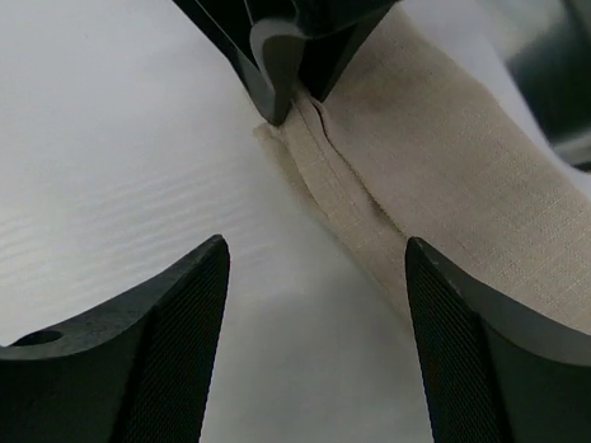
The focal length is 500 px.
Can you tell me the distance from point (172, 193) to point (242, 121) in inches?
1.61

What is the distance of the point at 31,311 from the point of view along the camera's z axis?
18.0 cm

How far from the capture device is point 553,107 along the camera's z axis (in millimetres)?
49

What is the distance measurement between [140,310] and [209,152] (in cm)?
11.5

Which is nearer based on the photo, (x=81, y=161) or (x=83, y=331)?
(x=83, y=331)

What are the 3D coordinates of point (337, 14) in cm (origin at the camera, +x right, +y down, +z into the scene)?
(0.6, -3.2, 7.5)

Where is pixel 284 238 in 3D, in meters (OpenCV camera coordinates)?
(-0.004, 0.006, 0.191)

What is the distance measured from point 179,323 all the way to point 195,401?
25 mm

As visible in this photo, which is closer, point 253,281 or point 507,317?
point 507,317

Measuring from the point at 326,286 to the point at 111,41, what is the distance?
138mm

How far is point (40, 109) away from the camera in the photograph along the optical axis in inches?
7.92

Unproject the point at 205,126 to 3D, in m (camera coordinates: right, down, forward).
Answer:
(-0.037, -0.039, 0.203)

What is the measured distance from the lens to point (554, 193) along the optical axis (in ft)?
0.628

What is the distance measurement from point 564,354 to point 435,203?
12.6cm

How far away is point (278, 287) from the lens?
0.186 meters

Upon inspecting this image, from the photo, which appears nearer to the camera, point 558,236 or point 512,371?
point 512,371

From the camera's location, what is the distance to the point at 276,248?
19.0 cm

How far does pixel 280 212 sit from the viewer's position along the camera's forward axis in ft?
0.637

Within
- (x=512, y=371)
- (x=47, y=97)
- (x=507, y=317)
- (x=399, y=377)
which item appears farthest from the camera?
(x=47, y=97)

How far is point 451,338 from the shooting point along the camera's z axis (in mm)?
97

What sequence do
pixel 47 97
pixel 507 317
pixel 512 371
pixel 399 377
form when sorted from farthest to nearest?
1. pixel 47 97
2. pixel 399 377
3. pixel 507 317
4. pixel 512 371

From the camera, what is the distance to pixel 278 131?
0.193 m
